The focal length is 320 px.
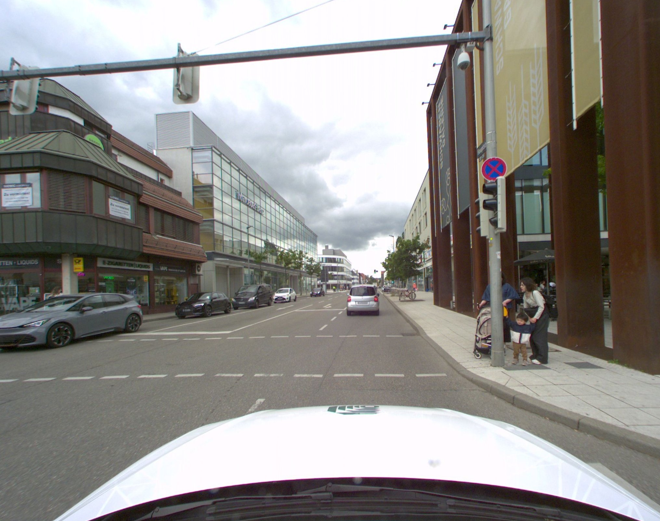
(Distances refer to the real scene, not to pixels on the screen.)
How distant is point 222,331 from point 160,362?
450 centimetres

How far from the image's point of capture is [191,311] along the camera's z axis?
17.3m

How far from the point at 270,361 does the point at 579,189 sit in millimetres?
7372

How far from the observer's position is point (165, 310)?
2209 centimetres

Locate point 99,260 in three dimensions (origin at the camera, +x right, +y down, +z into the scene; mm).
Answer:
(-11817, 68, 17090)

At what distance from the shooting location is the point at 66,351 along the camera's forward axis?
856 cm

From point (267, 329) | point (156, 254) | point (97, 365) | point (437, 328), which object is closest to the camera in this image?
point (97, 365)

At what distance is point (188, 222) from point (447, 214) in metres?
20.2

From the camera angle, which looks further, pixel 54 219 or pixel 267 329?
pixel 54 219

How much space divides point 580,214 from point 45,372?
37.3 ft

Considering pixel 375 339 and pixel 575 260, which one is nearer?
pixel 575 260

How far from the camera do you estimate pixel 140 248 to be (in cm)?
1839

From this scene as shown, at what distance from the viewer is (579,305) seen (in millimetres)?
6303

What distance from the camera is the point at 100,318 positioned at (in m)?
10.8

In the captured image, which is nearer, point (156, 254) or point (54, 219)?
point (54, 219)

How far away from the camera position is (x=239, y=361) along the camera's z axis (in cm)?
644

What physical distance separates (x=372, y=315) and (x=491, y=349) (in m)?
9.75

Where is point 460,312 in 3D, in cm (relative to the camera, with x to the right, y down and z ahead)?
(601, 236, 1397)

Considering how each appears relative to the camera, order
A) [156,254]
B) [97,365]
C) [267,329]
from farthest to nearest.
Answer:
[156,254]
[267,329]
[97,365]

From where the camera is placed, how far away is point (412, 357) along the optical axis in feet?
20.8

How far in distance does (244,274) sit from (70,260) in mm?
26677

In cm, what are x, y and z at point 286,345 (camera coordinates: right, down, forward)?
(-108, 214, 794)

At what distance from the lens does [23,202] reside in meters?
15.0
